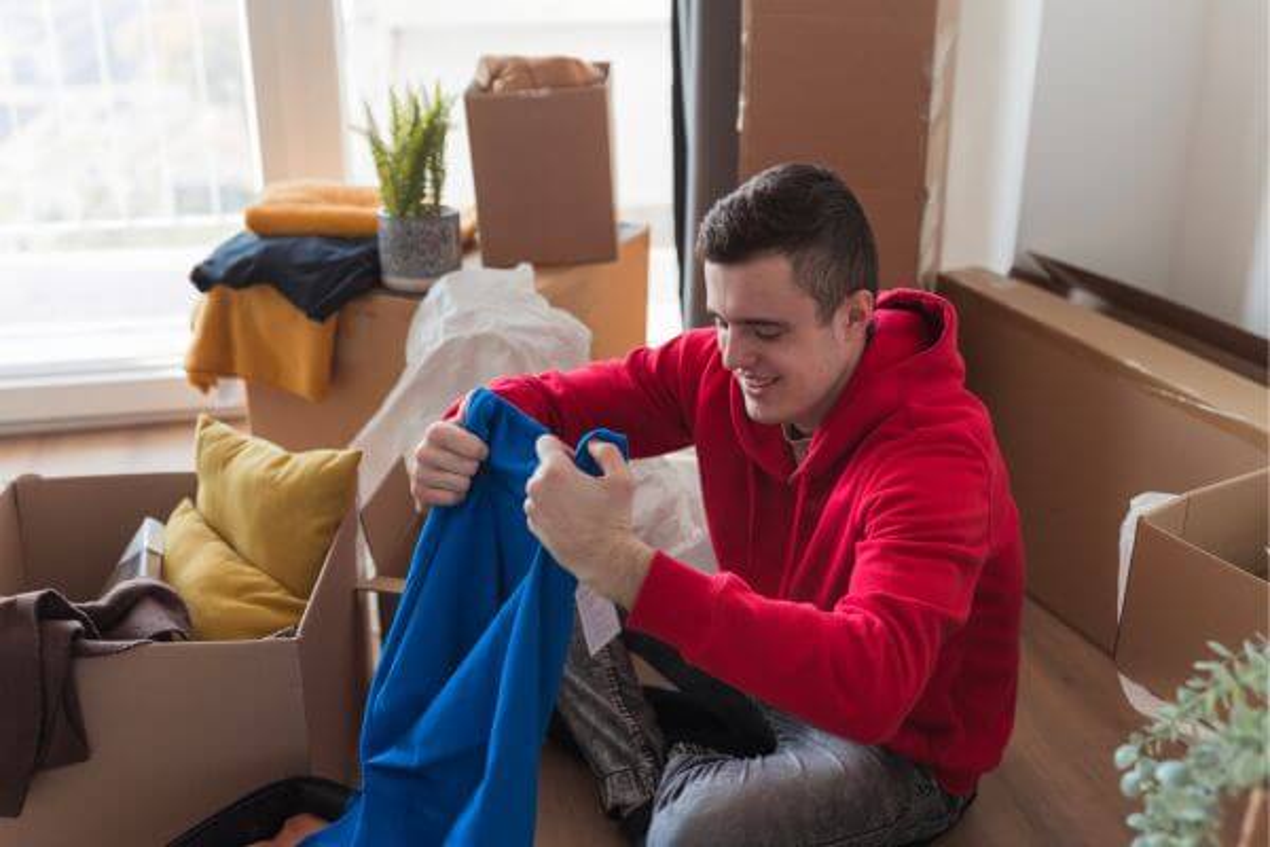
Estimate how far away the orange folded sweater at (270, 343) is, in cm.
246.3
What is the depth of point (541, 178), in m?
2.438
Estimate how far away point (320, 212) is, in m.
2.516
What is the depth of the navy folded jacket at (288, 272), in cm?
241.2
